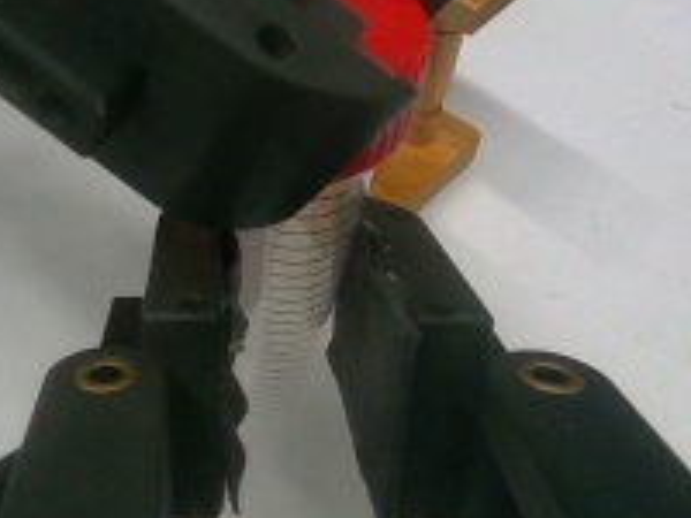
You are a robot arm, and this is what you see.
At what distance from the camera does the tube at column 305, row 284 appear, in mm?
92

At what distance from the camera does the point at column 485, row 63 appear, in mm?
320

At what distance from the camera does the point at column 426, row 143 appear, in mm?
267

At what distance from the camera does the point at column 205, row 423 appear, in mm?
75

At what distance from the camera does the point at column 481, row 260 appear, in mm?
262

